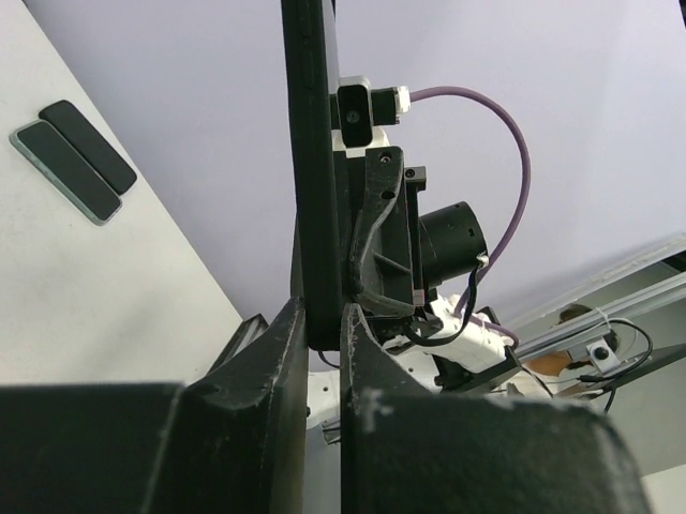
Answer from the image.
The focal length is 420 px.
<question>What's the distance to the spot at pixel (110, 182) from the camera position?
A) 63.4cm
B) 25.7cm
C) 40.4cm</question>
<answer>A</answer>
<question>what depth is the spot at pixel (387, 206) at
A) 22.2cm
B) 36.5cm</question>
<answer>A</answer>
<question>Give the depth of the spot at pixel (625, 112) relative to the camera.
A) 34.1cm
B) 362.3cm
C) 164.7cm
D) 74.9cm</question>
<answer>D</answer>
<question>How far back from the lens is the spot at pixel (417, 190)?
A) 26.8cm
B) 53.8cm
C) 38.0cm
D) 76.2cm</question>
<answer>A</answer>
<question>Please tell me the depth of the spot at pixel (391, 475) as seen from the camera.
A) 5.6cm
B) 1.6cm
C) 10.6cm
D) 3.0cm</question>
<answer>D</answer>
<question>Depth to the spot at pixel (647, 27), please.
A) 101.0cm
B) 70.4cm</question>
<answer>B</answer>
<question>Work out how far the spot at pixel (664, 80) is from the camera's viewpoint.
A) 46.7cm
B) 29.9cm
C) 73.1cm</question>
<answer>C</answer>
